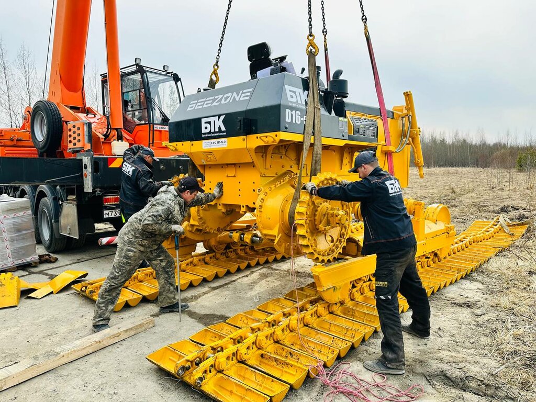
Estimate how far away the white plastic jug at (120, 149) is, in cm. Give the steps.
Edges: (111, 146), (129, 146)
Physical size ≈ 32.5 cm
Size in the image = 129 - 111 = 18 px
Focal length ≈ 380 px
Depth = focal length · physical size / size in the image = 380 · 32.5 / 18 = 686.1 cm
